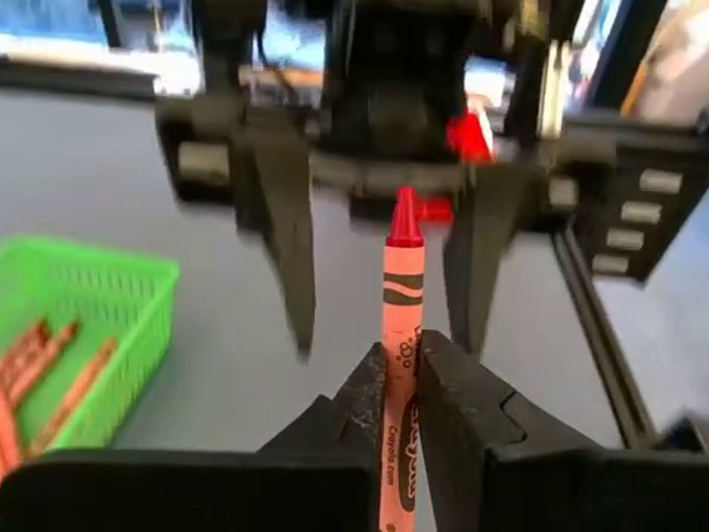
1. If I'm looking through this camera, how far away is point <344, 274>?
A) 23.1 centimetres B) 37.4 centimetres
B) 37.4 centimetres
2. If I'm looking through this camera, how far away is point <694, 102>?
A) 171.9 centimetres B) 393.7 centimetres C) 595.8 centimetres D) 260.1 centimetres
D) 260.1 centimetres
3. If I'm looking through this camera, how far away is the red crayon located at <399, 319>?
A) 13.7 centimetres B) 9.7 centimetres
B) 9.7 centimetres
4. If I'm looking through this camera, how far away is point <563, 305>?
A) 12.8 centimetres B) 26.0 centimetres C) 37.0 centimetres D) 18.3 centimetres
C) 37.0 centimetres
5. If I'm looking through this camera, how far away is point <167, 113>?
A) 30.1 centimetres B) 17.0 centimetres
B) 17.0 centimetres
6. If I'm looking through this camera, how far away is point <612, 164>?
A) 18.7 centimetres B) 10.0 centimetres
A) 18.7 centimetres
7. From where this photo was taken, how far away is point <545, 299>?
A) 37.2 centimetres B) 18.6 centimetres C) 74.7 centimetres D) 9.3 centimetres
A) 37.2 centimetres
